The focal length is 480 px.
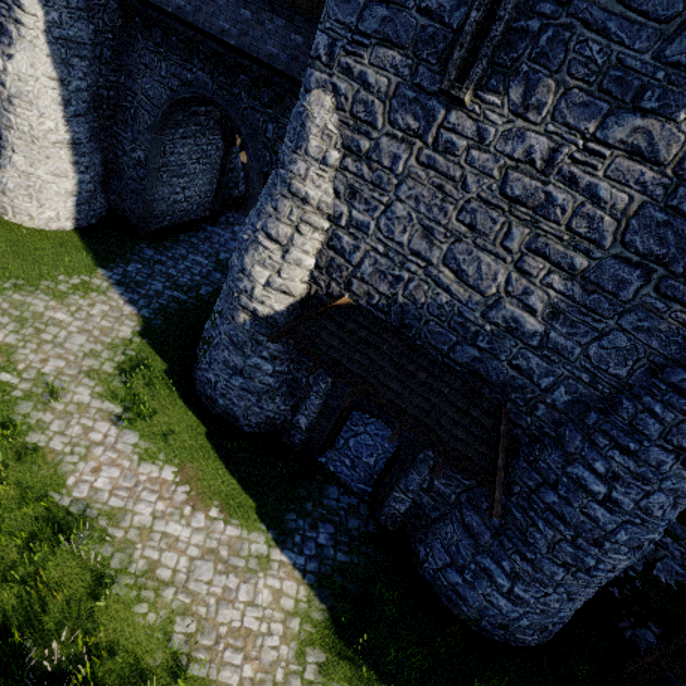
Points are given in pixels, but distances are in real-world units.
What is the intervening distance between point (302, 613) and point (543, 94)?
11.3 meters

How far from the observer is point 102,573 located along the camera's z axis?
1011 centimetres

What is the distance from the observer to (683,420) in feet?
27.5

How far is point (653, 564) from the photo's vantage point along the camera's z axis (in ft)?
39.4

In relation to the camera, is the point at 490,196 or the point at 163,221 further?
the point at 163,221

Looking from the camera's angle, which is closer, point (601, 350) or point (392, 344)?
point (601, 350)

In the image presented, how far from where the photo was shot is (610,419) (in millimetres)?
9140

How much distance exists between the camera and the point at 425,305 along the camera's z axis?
33.8 ft

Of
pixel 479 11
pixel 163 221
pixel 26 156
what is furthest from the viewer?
pixel 163 221

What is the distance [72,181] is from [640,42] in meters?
17.8

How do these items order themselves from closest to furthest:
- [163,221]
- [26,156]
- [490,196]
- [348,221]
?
[490,196] → [348,221] → [26,156] → [163,221]

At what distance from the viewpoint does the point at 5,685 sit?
26.8ft

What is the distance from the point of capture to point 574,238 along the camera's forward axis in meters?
8.28

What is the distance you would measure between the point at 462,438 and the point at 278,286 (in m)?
5.48

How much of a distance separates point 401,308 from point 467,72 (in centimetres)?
479

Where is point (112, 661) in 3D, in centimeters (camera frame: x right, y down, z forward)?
(-427, 582, 919)

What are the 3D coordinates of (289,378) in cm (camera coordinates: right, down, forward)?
(-153, 94, 1344)

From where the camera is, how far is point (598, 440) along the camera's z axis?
30.4 feet

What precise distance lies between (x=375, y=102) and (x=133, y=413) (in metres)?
10.1

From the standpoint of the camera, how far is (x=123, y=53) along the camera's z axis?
52.7ft

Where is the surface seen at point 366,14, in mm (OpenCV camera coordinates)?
(437, -6112, 8394)

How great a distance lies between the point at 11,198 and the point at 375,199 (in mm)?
14496

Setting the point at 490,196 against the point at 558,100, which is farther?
the point at 490,196
